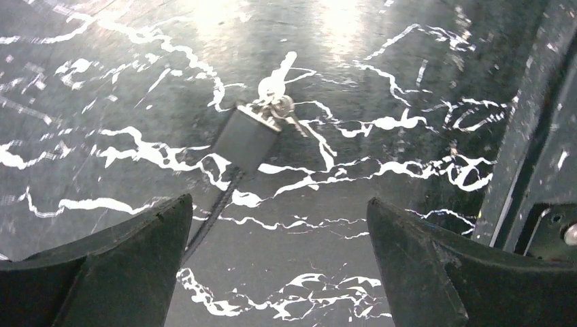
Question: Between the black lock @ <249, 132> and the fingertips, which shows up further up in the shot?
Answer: the black lock @ <249, 132>

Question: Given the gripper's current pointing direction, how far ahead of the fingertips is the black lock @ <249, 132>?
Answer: 2.3 in

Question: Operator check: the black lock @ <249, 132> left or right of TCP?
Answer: left

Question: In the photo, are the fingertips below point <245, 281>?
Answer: no

